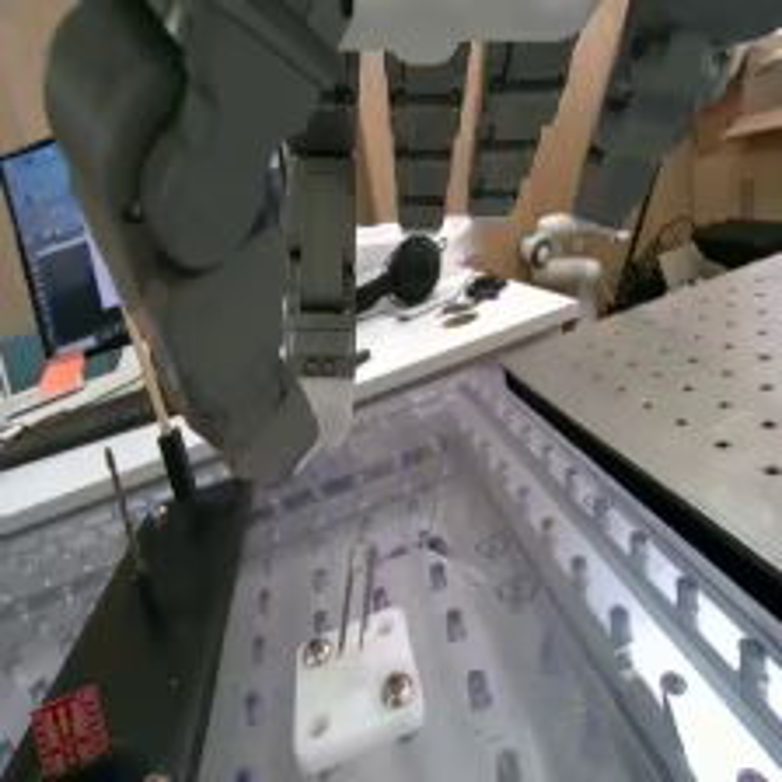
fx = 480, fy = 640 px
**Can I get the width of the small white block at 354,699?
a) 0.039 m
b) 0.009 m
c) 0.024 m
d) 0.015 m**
a

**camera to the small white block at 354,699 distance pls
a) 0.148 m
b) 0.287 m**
a

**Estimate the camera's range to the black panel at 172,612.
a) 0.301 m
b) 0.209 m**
b

